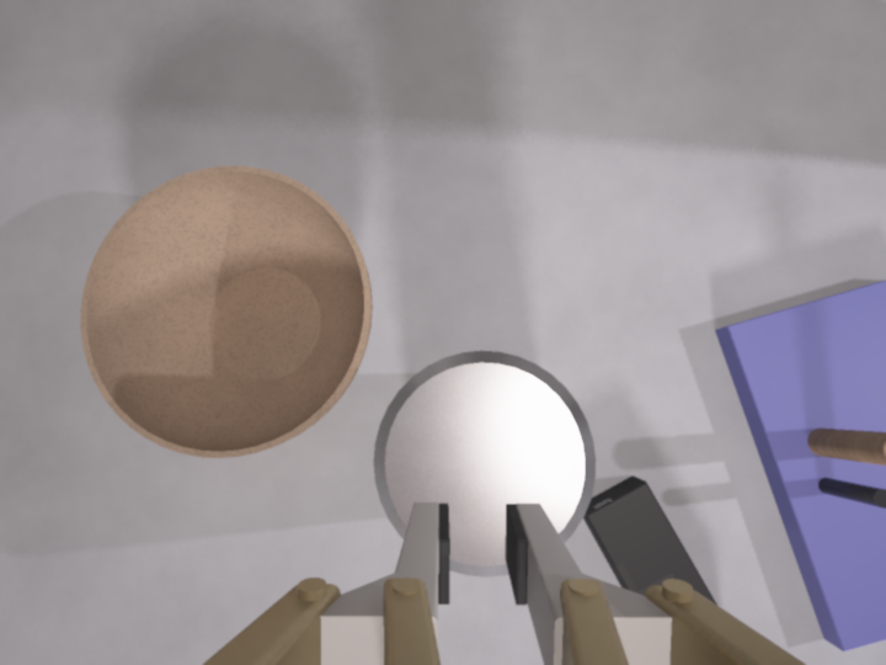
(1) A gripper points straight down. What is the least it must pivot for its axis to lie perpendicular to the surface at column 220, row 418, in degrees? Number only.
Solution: 52
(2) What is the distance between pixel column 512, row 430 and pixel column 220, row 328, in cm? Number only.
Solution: 19.0
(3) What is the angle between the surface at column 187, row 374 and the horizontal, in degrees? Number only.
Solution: 44
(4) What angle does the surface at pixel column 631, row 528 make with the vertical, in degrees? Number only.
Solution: 90
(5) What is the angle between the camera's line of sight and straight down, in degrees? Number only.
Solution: 8
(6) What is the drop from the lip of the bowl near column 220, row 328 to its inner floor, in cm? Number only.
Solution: 5.0
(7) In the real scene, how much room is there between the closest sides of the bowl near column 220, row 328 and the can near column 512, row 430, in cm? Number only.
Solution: 2.7
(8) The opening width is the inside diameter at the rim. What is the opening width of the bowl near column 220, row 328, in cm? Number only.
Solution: 12.1
